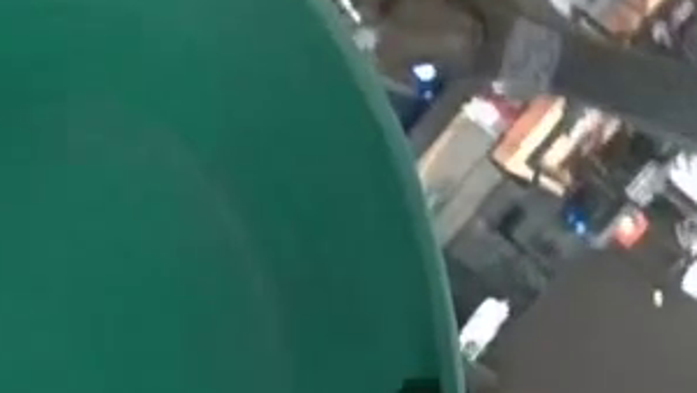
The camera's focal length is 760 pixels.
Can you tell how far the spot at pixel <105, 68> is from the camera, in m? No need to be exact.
0.15

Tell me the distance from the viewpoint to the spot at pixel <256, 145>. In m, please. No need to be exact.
0.13

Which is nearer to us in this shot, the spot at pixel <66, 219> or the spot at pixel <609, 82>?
spot at pixel <66, 219>

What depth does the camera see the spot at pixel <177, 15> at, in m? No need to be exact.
0.14

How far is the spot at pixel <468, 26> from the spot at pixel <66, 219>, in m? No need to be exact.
0.36

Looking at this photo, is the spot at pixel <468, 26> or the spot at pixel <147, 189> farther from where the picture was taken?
spot at pixel <468, 26>

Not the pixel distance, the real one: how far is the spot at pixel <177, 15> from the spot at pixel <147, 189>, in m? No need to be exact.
0.03

